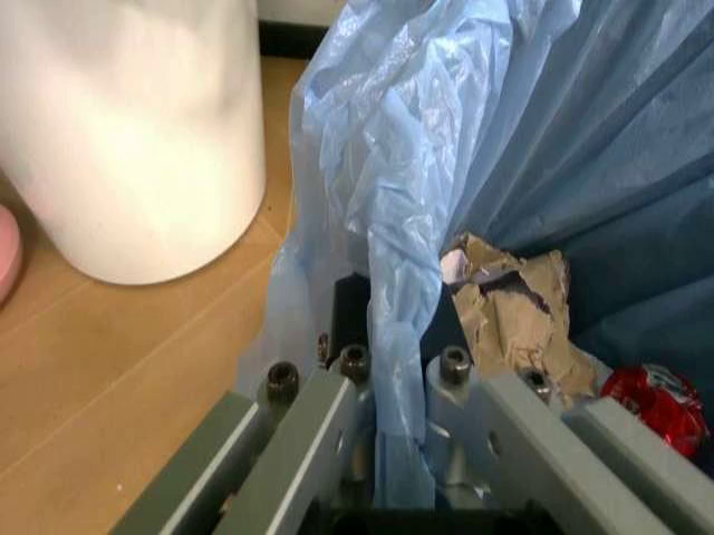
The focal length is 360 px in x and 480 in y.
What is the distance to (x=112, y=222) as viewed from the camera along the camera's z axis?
43.7cm

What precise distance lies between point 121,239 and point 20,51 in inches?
7.28

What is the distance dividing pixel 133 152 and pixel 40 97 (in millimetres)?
81

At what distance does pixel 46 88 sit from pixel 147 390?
0.881ft

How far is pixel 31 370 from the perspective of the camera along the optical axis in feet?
1.458

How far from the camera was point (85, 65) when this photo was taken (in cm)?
32.4

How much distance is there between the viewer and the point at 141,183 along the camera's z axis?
414 mm

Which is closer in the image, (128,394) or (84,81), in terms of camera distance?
(84,81)

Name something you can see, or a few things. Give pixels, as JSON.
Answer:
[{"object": "red wrapper", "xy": [657, 402]}]

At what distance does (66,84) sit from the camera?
0.330 metres

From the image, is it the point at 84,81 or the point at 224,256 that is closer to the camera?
the point at 84,81

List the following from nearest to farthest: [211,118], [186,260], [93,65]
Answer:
[93,65], [211,118], [186,260]

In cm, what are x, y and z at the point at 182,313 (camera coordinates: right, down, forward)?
(-24.2, 4.5, 50.1)

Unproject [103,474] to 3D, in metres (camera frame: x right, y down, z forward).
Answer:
(-0.282, 0.171, 0.397)

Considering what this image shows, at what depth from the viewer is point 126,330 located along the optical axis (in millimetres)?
482

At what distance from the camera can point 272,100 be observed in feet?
2.494

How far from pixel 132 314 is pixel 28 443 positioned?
0.489 ft

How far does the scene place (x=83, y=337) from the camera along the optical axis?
0.471m
